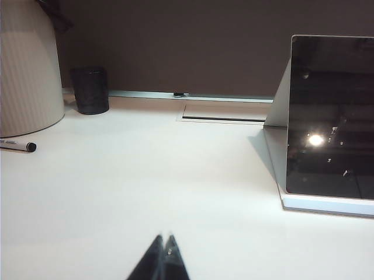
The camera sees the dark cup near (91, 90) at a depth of 61.5 cm.
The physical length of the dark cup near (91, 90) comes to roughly 11.1 cm.
